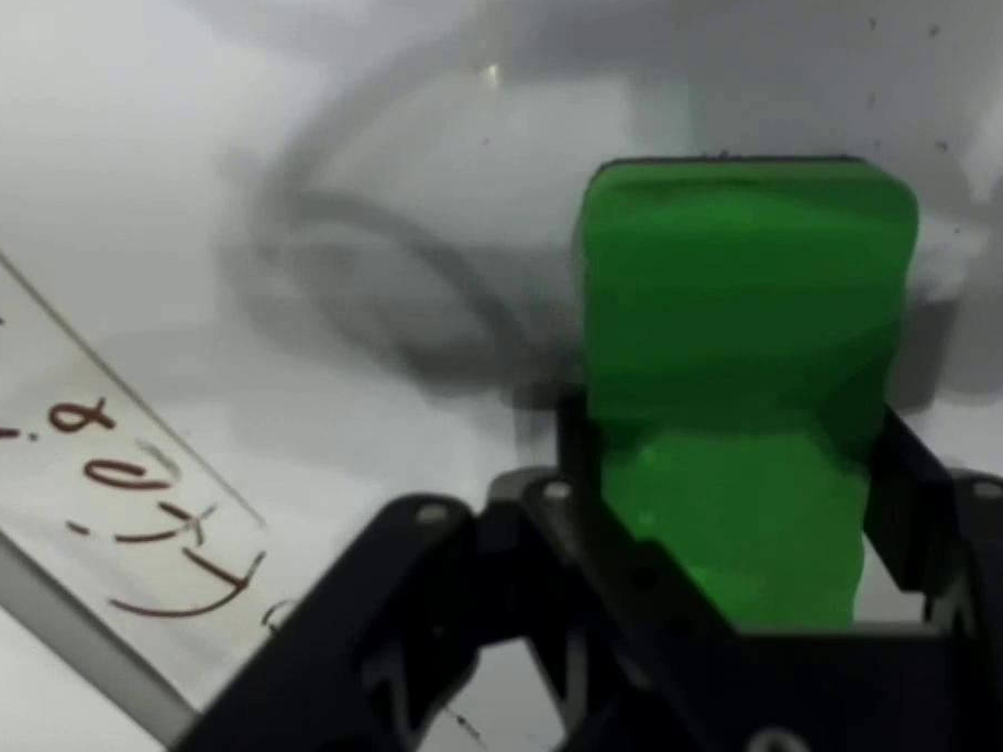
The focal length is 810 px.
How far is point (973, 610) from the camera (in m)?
0.090
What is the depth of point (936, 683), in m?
0.088
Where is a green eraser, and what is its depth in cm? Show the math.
Pixel: (744, 253)
Endpoints: (587, 393), (883, 393)
Span in the image = 883 - 587 = 296 px
Physical span ≈ 5.2 cm
Depth = focal length × physical span / span in the image = 810 × 5.2 / 296 = 14.2 cm
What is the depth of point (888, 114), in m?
0.154
